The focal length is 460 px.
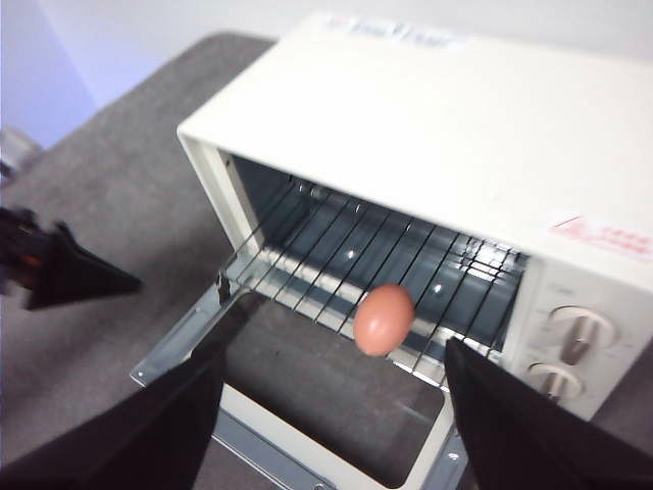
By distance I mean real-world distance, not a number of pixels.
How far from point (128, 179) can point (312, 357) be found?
41.7 cm

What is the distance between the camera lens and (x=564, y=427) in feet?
0.256

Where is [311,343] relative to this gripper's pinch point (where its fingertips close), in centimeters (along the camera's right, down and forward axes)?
(-2.4, 7.1, 34.1)

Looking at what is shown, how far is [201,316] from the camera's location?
502mm

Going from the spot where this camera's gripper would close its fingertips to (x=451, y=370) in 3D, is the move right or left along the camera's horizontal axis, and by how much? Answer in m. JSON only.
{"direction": "right", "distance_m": 0.028}

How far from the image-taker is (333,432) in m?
0.405

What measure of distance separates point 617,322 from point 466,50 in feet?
0.830

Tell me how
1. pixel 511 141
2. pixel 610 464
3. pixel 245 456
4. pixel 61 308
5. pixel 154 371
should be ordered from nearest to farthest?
pixel 610 464 → pixel 511 141 → pixel 245 456 → pixel 154 371 → pixel 61 308

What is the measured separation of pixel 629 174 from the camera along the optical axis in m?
0.281

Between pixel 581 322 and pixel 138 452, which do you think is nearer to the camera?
pixel 138 452

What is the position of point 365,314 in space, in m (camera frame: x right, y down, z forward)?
(0.024, 0.056, 0.359)

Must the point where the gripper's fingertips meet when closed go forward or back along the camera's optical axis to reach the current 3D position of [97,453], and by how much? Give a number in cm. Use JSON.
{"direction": "back", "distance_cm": 5.2}

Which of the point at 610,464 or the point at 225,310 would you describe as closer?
the point at 610,464

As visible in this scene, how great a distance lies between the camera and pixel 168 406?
8.8 cm

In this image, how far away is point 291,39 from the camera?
450 millimetres

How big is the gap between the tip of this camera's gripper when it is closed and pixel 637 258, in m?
0.200

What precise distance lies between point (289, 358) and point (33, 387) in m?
0.268

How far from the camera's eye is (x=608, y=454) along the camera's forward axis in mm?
70

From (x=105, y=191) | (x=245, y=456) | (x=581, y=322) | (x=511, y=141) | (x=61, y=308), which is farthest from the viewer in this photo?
(x=105, y=191)

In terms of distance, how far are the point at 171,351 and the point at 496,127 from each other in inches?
14.71

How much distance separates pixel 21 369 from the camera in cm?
49.0

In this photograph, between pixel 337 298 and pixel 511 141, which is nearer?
pixel 511 141

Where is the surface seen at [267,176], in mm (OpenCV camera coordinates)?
(-67, -68, 461)

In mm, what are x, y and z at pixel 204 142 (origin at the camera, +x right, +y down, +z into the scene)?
(-105, -82, 374)

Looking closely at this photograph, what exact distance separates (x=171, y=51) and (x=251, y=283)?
0.661 meters

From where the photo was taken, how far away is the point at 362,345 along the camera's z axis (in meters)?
0.360

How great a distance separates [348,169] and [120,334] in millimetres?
339
